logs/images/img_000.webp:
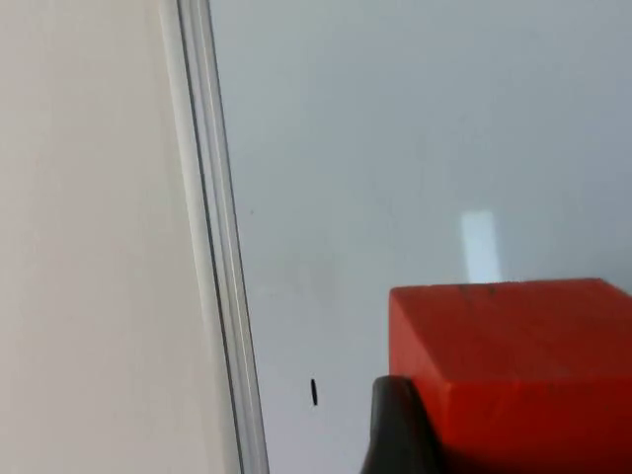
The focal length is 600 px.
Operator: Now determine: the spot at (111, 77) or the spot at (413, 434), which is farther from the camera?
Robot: the spot at (111, 77)
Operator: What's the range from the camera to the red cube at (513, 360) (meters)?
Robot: about 0.105 m
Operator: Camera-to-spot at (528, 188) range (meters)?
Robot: about 0.261 m
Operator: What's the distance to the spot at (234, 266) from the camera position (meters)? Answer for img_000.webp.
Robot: about 0.245 m
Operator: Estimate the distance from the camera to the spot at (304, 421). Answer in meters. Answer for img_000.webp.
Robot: about 0.252 m
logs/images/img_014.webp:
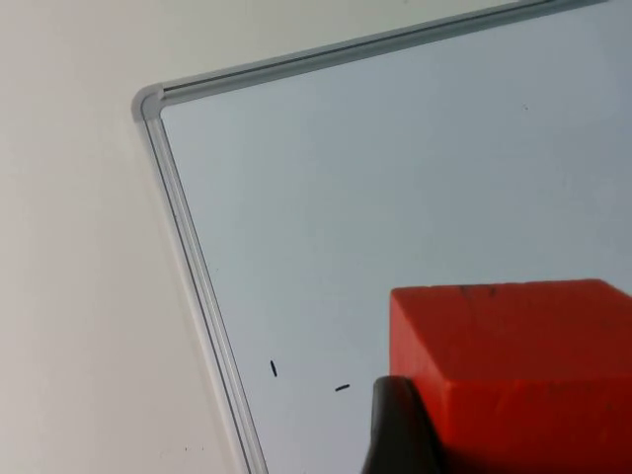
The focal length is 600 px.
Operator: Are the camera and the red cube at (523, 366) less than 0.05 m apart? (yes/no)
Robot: no
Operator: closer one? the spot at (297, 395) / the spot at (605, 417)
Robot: the spot at (605, 417)
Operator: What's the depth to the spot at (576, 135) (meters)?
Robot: about 0.462 m
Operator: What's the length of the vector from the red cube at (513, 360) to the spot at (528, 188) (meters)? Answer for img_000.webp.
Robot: about 0.172 m
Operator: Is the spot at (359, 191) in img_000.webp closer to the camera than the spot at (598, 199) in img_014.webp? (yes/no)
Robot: yes
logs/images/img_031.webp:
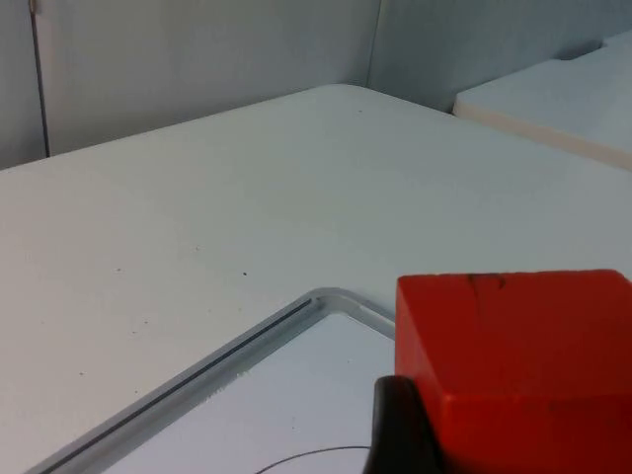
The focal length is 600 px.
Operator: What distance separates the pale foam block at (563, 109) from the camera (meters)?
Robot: about 0.874 m
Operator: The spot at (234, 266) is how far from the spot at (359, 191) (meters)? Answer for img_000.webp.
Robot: about 0.060 m
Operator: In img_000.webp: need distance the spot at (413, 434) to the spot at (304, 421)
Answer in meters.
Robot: about 0.171 m
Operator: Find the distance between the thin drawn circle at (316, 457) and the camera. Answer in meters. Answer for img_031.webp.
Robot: about 0.225 m
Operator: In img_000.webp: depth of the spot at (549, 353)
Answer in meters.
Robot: about 0.107 m
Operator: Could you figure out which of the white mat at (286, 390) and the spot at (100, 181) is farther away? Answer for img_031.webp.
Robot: the spot at (100, 181)
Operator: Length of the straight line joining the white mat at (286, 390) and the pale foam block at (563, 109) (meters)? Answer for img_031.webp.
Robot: about 0.763 m
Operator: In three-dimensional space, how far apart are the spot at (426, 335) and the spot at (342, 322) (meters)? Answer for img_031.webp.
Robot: about 0.183 m
